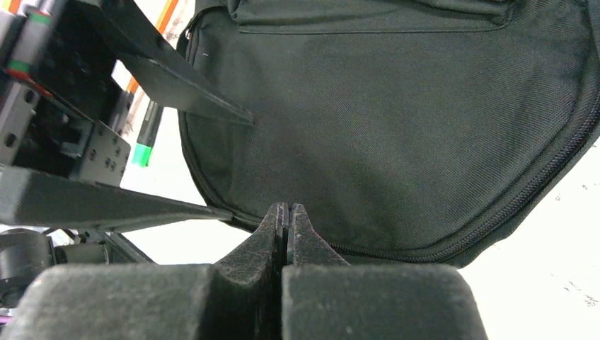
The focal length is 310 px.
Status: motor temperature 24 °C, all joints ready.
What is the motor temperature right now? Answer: 24 °C
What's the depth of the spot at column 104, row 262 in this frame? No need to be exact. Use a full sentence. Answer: The distance between the lens and the spot at column 104, row 262 is 0.44 m.
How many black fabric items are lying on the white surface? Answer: Just one.
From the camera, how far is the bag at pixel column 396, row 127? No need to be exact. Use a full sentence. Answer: Relative to the camera, the bag at pixel column 396, row 127 sits at a depth of 0.22 m.
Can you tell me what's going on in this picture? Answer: A gripper with dark, pointed fingers is close to a black fabric item with piped edges on a white surface, with a green-tipped marker-like object nearby.
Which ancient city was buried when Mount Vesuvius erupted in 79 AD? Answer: Pompeii
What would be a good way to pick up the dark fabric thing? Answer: Pinch its piped edge and lift gently.
